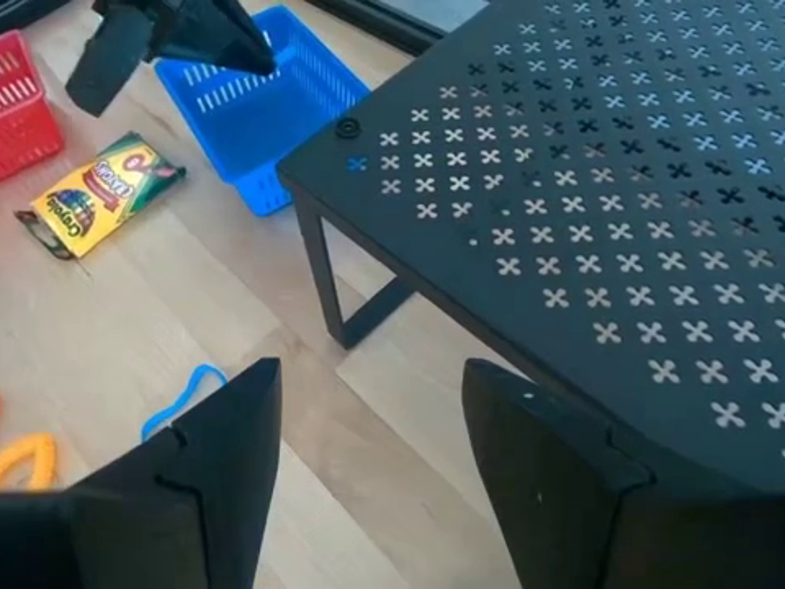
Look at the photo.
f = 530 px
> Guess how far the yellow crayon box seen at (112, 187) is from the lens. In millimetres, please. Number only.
403
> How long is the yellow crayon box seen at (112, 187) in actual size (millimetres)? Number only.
110
